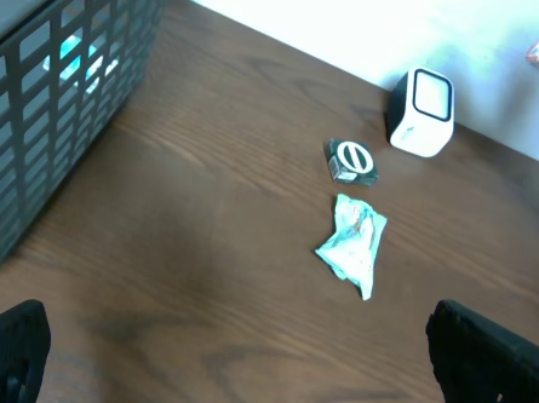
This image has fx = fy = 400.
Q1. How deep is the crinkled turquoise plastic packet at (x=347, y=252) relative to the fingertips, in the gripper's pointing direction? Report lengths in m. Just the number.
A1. 0.30

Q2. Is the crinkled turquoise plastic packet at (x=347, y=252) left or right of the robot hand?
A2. right

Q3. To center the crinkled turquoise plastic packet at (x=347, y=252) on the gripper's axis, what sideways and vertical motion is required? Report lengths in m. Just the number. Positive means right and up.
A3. (0.13, -0.19)

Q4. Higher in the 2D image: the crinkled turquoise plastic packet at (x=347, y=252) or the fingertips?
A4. the crinkled turquoise plastic packet at (x=347, y=252)

